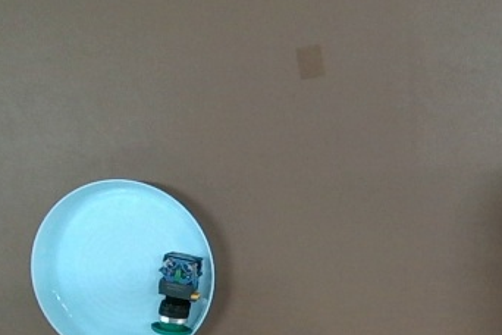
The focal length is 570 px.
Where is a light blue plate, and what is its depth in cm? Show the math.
Pixel: (103, 240)
Edges: (59, 334), (185, 208)
Size in pixels = √((185 - 59)² + (334 - 208)²) = 178 px
Physical size ≈ 18.2 cm
Distance = focal length × physical size / size in pixels = 570 × 18.2 / 178 = 58.3 cm
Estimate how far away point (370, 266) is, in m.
0.57
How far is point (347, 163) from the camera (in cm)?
55.4
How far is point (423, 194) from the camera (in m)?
0.55
